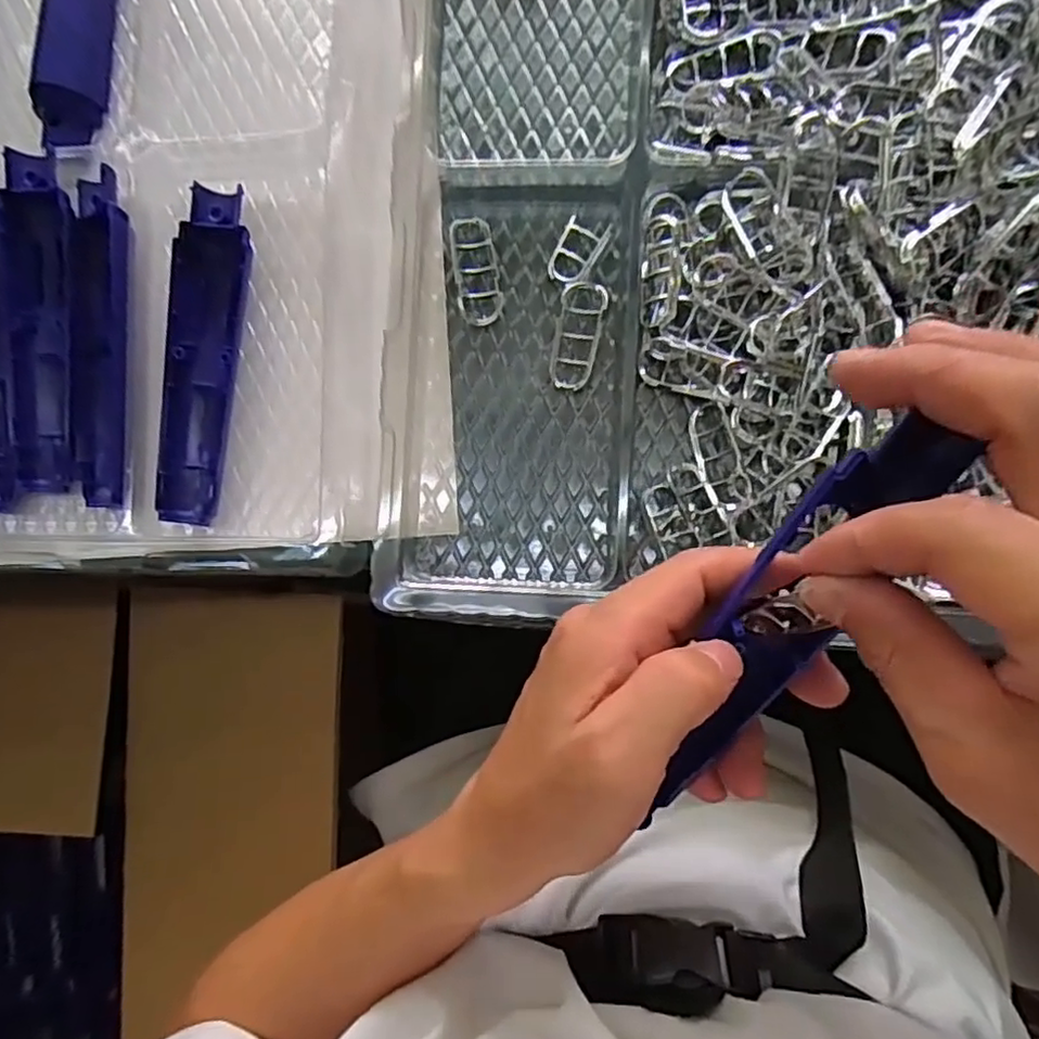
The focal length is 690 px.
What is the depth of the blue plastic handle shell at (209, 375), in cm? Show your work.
Edge pixels: (217, 192), (189, 525)
True size ≈ 17.3 cm
Apparent size = √((217 - 189)² + (525 - 192)²) = 334 px
Depth = focal length · true size / apparent size = 690 · 17.3 / 334 = 35.7 cm
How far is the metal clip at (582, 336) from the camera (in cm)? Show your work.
Edge pixels: (588, 281), (569, 392)
True size ≈ 5.6 cm
Apparent size = √((588 - 569)² + (392 - 281)²) = 113 px
Depth = focal length · true size / apparent size = 690 · 5.6 / 113 = 34.2 cm
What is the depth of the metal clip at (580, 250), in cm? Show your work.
Edge pixels: (549, 279), (611, 226)
True size ≈ 4.1 cm
Apparent size = √((611 - 549)² + (279 - 226)²) = 82 px
Depth = focal length · true size / apparent size = 690 · 4.1 / 82 = 34.5 cm
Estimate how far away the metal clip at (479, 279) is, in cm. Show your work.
Edge pixels: (470, 218), (483, 328)
True size ≈ 5.6 cm
Apparent size = √((483 - 470)² + (328 - 218)²) = 111 px
Depth = focal length · true size / apparent size = 690 · 5.6 / 111 = 34.8 cm
